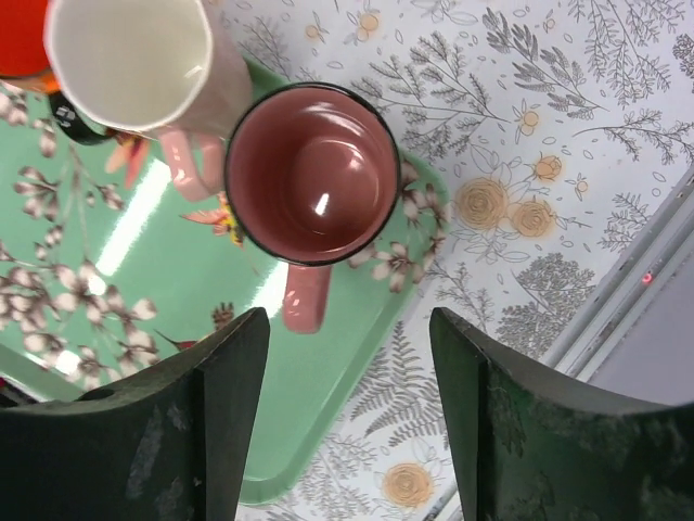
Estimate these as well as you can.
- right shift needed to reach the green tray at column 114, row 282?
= no
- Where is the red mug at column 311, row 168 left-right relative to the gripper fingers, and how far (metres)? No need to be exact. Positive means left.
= 0.03
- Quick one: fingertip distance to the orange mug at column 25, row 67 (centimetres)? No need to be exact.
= 24
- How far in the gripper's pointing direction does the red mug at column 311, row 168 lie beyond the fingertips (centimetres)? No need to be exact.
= 17
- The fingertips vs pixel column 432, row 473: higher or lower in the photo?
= higher
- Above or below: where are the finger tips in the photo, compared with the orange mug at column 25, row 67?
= below
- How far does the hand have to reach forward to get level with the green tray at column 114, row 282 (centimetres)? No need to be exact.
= 13
